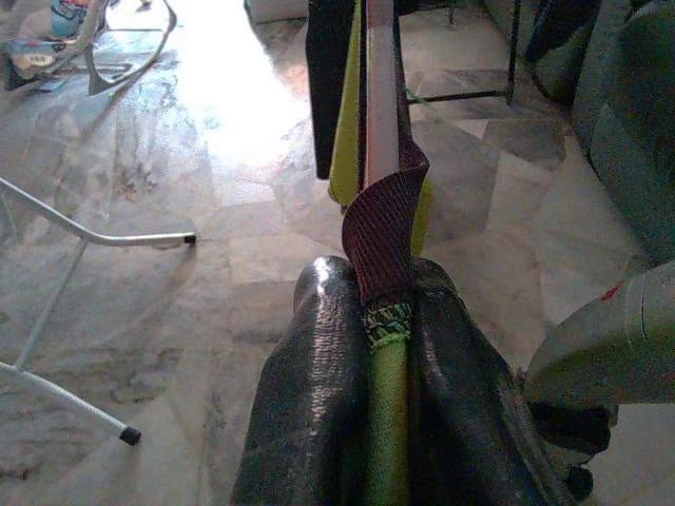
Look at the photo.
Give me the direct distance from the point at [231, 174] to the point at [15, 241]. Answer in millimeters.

Approximately 607 mm

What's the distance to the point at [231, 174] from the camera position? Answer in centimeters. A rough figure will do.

Approximately 127 cm

